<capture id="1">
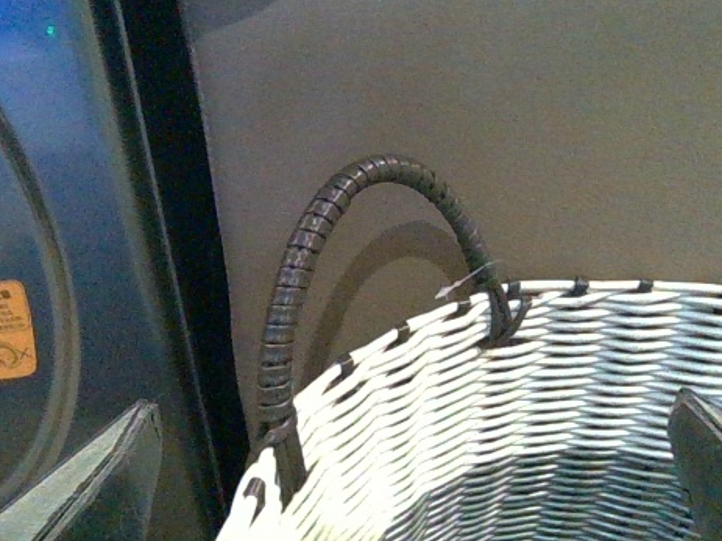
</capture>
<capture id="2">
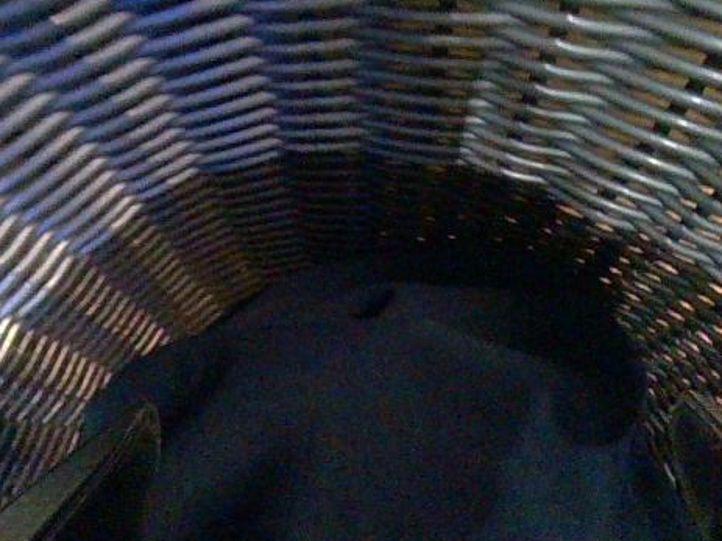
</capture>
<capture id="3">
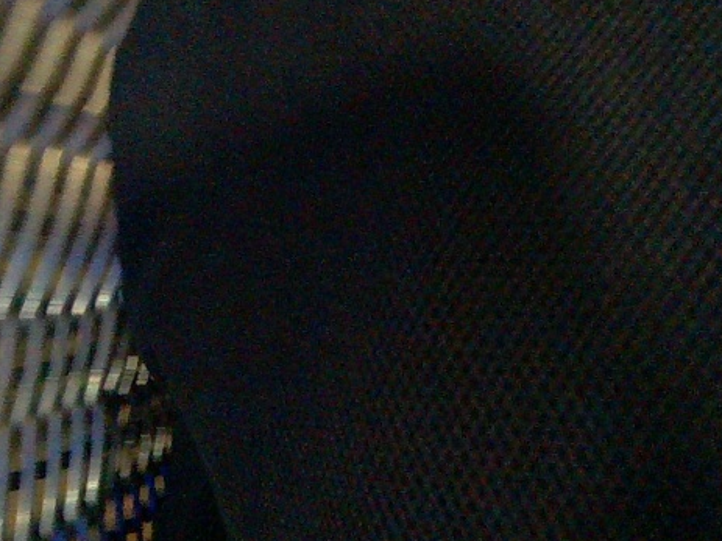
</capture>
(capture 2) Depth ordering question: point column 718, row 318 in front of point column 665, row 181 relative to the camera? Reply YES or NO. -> NO
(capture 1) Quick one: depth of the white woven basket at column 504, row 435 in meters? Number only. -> 0.347
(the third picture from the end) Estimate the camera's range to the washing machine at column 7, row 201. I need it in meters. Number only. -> 0.281
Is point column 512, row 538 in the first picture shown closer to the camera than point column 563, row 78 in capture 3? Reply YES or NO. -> NO
